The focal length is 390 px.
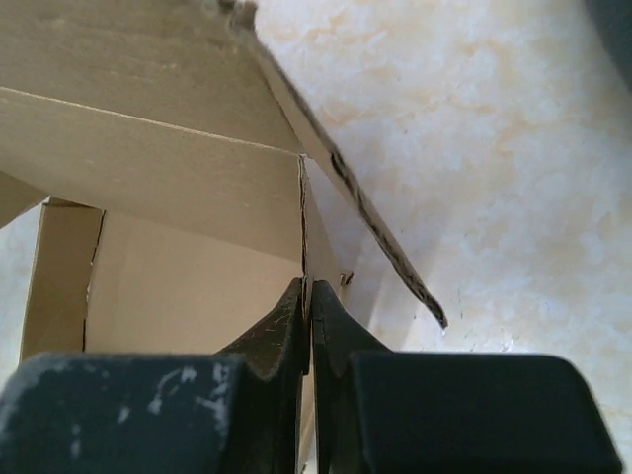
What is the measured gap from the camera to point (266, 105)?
0.434ft

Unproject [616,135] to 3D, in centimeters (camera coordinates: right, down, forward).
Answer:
(23.8, -8.3, 30.3)

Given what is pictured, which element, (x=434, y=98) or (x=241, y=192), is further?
(x=434, y=98)

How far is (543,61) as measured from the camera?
0.322 m

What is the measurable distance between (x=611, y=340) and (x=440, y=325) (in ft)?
0.411

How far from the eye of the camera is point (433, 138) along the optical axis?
0.343m

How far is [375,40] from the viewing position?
36.6 centimetres

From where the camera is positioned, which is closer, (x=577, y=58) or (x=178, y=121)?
(x=178, y=121)

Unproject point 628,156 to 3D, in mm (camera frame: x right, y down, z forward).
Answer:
(245, -66, 299)

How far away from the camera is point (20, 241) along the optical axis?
46.9 centimetres

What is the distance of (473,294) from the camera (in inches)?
12.67

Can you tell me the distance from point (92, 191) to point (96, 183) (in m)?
0.022

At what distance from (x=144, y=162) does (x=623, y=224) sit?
1.123 feet

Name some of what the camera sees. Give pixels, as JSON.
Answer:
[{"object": "wall", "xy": [317, 242]}]

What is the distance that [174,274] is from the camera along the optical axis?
35.5 centimetres

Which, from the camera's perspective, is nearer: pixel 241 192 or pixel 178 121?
pixel 178 121

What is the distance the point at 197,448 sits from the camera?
3.0 cm
